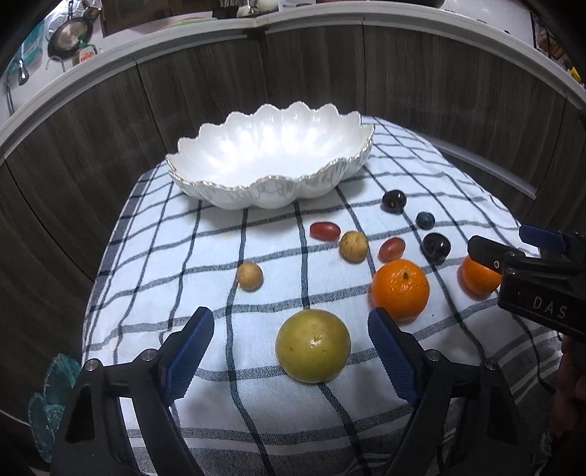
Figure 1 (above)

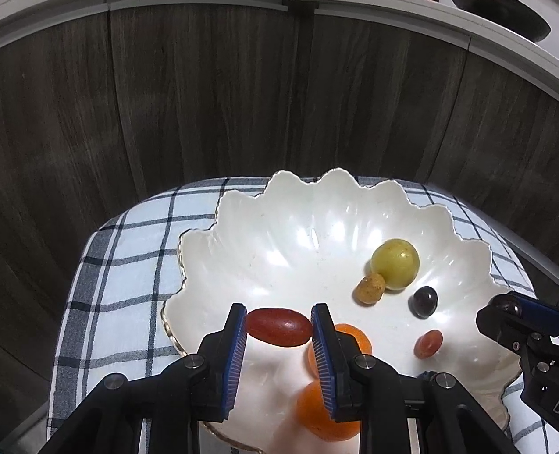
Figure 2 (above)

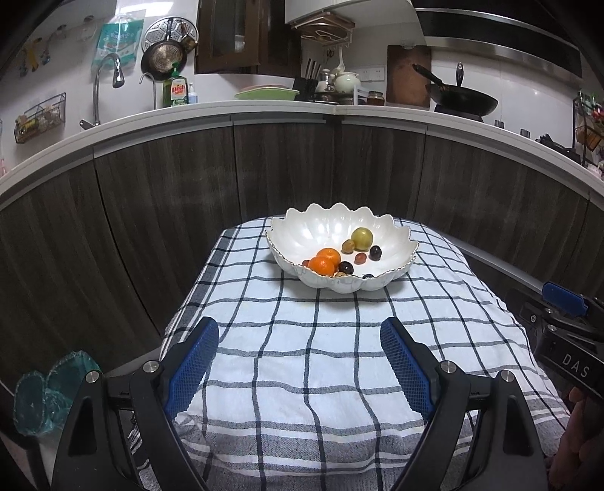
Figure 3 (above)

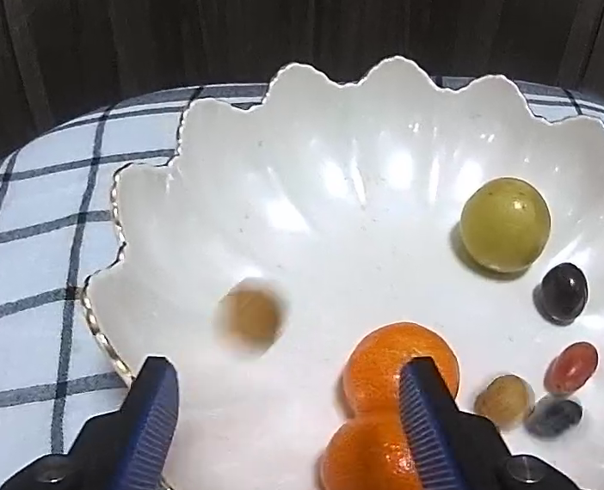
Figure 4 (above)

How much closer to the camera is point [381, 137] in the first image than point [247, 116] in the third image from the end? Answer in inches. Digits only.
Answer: 7.5
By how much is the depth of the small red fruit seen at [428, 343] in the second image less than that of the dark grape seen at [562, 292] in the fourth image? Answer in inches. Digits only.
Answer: 2.1
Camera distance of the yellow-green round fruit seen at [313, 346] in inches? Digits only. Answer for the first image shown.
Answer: 4.5
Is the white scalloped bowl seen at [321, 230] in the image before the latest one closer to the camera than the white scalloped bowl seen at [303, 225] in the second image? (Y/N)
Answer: N
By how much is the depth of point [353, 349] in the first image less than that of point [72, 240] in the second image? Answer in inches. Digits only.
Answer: 7.7
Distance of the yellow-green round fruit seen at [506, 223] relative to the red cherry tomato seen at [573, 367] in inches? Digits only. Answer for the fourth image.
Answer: 3.0
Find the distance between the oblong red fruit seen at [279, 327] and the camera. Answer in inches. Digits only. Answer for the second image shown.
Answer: 4.3
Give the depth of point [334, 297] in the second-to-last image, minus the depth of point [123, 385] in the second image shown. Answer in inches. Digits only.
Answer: 12.2
